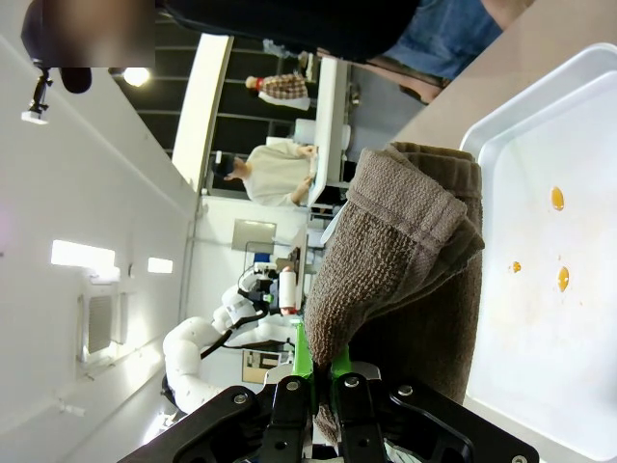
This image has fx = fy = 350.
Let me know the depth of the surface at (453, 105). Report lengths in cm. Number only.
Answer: 50.9
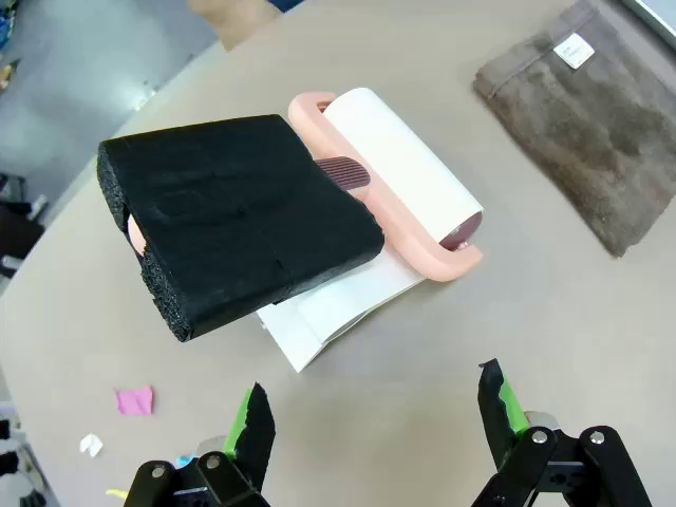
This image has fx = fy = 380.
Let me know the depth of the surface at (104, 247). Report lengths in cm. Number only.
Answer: 29.4
